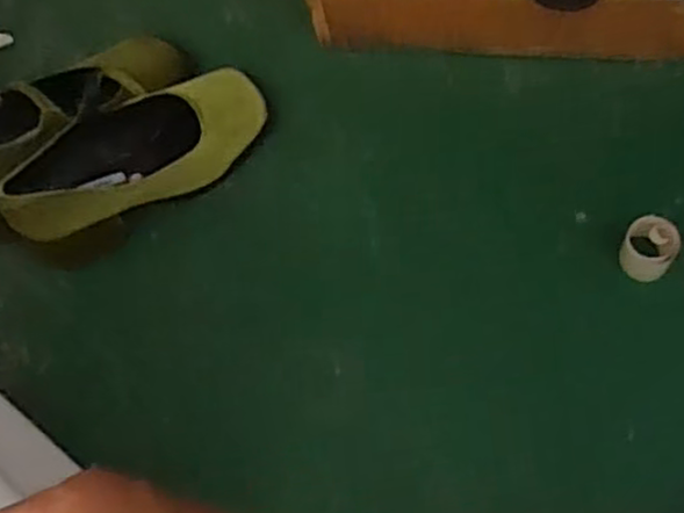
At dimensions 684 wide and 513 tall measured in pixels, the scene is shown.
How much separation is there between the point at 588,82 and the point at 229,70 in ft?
1.145

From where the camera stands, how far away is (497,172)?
724 millimetres

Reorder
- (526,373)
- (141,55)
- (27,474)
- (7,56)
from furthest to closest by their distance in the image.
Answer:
(7,56) > (141,55) > (526,373) > (27,474)

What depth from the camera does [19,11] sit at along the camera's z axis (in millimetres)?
870

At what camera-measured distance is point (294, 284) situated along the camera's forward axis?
2.275 feet

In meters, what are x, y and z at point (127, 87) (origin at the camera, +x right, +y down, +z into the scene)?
(-0.186, -0.150, 0.750)

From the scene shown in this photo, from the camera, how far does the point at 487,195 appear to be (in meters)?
0.724

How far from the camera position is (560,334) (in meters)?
0.676

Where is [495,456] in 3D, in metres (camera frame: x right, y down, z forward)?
(0.138, 0.182, 0.656)

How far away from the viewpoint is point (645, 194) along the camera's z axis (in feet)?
2.227

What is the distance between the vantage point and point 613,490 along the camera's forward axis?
23.96 inches

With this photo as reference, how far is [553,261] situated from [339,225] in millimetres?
203

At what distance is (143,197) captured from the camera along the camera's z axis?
2.327 ft

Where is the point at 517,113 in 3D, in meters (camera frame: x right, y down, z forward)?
(0.174, -0.142, 0.737)

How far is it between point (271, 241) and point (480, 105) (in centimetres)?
24.3

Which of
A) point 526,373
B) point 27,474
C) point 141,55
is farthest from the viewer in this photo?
point 141,55

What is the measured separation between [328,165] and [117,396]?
278mm

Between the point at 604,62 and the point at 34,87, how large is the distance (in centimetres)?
53.9

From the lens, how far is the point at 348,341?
65.8 cm

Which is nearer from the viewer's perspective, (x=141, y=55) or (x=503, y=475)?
(x=503, y=475)

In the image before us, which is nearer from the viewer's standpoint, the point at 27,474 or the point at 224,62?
the point at 27,474

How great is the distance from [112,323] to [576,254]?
16.96 inches
